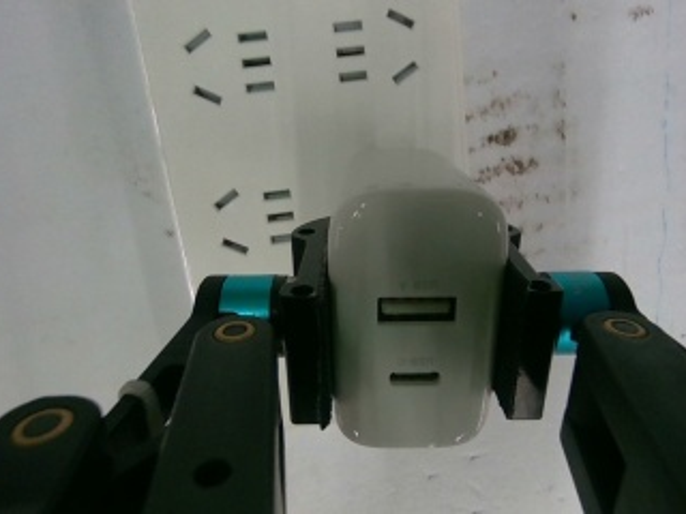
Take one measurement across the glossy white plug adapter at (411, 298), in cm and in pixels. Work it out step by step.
Real size ≈ 3.1 cm
Edges: (333, 298), (498, 298)
Size in pixels = 498 − 333 = 165 px
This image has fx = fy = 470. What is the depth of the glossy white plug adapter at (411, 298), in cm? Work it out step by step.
Distance = focal length × real size ÷ size in pixels = 470 × 3.1 ÷ 165 = 8.8 cm
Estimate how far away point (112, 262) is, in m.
0.161
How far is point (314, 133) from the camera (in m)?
0.128
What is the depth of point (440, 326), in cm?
8.9
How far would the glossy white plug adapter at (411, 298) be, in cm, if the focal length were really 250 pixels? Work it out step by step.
Distance = focal length × real size ÷ size in pixels = 250 × 3.1 ÷ 165 = 4.7 cm
